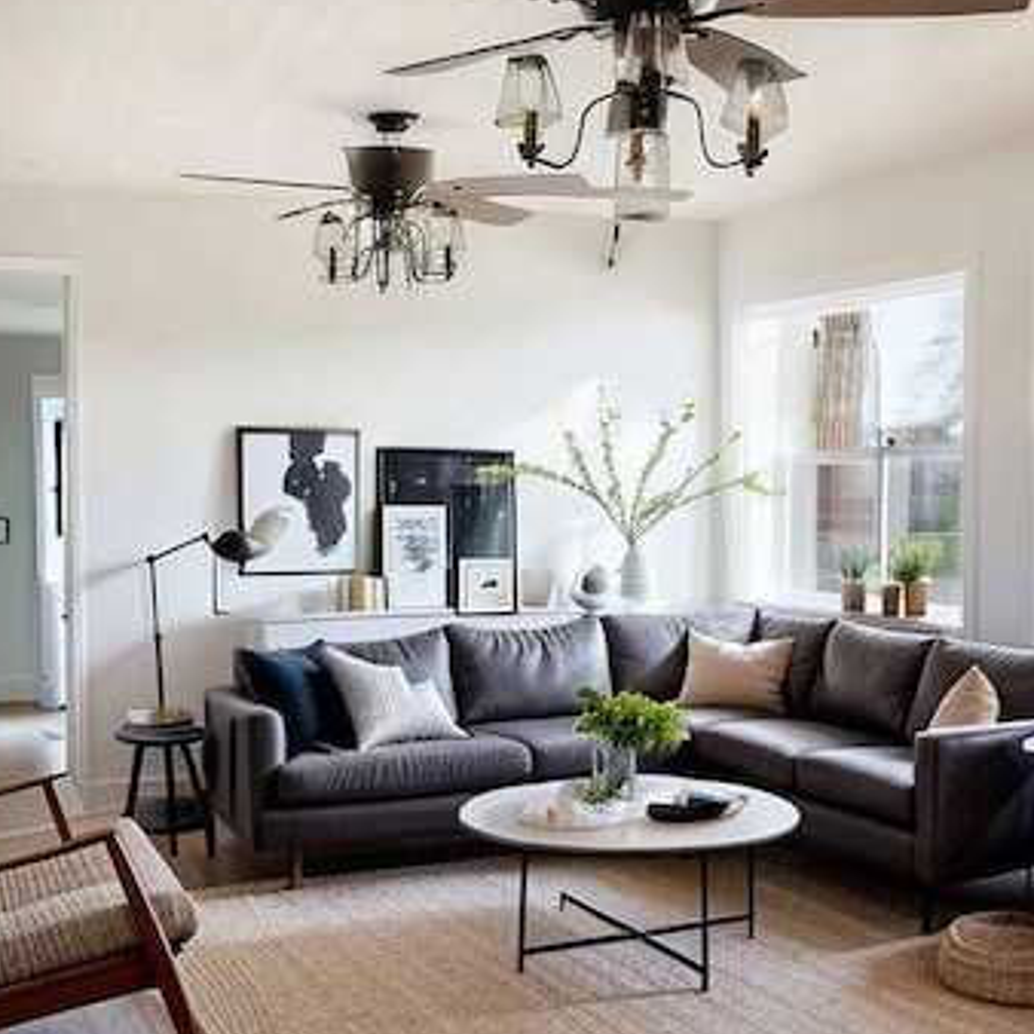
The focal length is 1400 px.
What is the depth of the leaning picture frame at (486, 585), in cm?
660.9
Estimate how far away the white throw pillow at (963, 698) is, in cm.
469.9
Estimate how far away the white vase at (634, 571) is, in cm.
666.4
